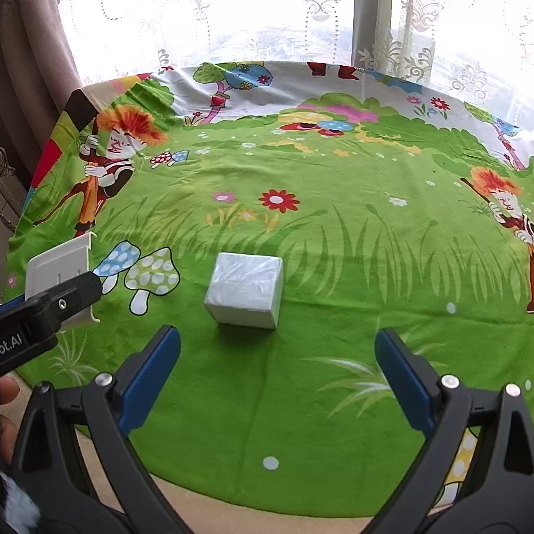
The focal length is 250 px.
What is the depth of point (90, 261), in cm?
21.2
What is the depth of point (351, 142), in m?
0.320
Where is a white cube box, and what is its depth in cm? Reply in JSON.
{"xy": [243, 293], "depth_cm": 15.2}
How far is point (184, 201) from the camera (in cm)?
25.4
